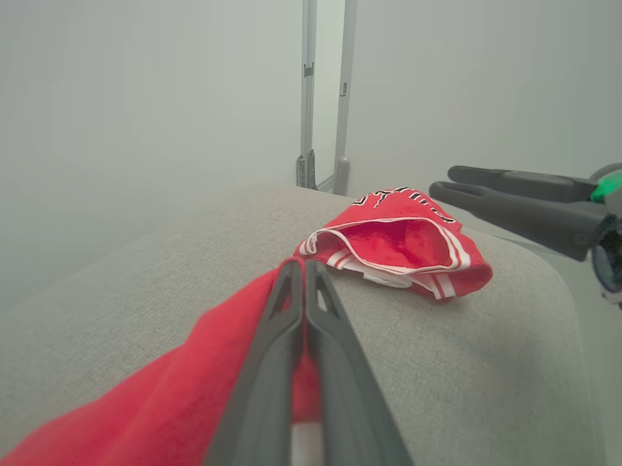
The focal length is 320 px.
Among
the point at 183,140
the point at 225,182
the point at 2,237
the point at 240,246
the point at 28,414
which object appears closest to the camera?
the point at 28,414

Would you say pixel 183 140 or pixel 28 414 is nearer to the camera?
pixel 28 414

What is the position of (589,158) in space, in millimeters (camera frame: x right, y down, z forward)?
(661, -178, 744)

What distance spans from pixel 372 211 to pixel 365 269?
8.9 cm

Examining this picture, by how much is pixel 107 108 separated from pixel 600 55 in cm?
98.2

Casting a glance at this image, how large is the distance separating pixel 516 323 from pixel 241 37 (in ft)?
2.563

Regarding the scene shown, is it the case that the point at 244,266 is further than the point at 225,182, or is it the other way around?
the point at 225,182

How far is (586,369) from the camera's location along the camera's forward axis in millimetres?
255

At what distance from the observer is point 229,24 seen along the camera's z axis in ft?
2.297

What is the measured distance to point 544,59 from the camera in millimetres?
700

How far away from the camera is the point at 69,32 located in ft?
1.544

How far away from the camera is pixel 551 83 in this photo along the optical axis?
71.4cm

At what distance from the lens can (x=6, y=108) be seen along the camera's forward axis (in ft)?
1.426

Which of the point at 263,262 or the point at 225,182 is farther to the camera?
the point at 225,182

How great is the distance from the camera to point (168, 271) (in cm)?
32.5

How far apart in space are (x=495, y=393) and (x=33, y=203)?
667mm

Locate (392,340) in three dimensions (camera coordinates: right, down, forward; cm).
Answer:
(6.7, 8.9, 26.0)

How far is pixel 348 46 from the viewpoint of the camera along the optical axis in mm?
853

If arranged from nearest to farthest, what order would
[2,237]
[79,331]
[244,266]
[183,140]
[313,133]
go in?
[79,331]
[244,266]
[2,237]
[183,140]
[313,133]

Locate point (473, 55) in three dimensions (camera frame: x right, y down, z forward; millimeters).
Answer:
(379, -416, 751)

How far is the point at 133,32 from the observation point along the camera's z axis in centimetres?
54.7

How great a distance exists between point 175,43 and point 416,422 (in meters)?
0.723

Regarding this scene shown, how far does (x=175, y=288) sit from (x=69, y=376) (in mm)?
107
